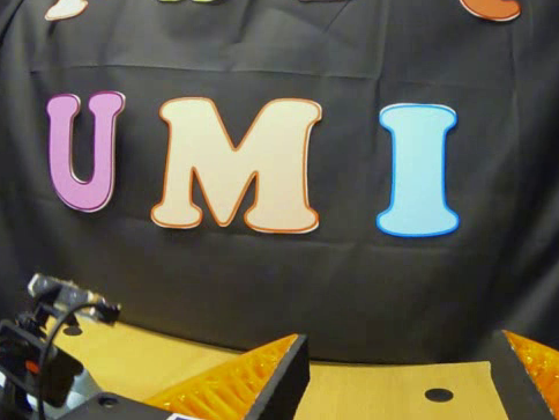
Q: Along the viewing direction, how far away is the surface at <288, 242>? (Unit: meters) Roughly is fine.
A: About 0.74 metres.
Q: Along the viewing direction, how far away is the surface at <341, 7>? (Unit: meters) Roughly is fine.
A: About 0.70 metres.
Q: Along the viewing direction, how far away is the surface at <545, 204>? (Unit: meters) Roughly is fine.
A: About 0.64 metres.
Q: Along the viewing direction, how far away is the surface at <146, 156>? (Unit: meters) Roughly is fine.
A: About 0.78 metres.
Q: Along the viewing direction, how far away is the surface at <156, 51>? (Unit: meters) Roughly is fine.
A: About 0.76 metres.
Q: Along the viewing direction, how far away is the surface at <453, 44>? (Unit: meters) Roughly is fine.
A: About 0.66 metres.
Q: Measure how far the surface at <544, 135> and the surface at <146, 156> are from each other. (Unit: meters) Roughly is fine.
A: 0.87 metres
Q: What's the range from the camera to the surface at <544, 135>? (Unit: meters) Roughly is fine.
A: Its depth is about 0.61 metres.
